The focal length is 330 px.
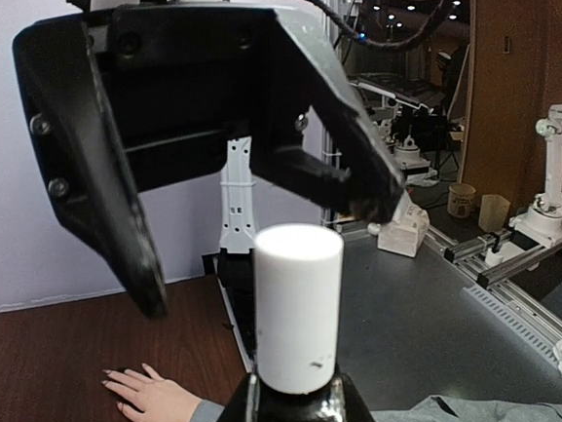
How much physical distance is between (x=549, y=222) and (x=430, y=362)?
564mm

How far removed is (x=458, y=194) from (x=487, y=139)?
0.535 m

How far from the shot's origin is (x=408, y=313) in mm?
554

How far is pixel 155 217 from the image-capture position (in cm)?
66.6

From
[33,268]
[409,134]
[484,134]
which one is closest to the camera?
[33,268]

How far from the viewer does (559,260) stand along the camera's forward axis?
5.745 feet

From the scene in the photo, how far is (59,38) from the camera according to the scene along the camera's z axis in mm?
63

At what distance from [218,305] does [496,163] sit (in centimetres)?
256.8

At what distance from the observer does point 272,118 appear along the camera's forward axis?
119mm

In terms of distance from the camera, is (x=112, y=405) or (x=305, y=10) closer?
(x=112, y=405)

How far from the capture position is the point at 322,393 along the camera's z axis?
61 millimetres

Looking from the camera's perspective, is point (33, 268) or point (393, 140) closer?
point (33, 268)

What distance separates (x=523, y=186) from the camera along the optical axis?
6.762 ft

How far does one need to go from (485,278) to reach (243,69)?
67.6 cm

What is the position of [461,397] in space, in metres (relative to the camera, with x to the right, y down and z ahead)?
(0.261, 0.270, 0.373)

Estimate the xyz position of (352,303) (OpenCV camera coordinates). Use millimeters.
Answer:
(134, 175, 594)

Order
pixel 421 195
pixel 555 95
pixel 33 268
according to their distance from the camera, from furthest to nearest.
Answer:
1. pixel 421 195
2. pixel 555 95
3. pixel 33 268

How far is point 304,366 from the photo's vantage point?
0.181 feet

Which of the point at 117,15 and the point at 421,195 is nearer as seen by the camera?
the point at 117,15

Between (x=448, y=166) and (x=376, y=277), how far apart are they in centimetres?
356.8

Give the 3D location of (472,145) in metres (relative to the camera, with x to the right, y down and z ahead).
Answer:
(1.656, -0.576, 2.470)

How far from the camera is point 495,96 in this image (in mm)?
2129

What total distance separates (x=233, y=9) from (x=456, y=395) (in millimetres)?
518
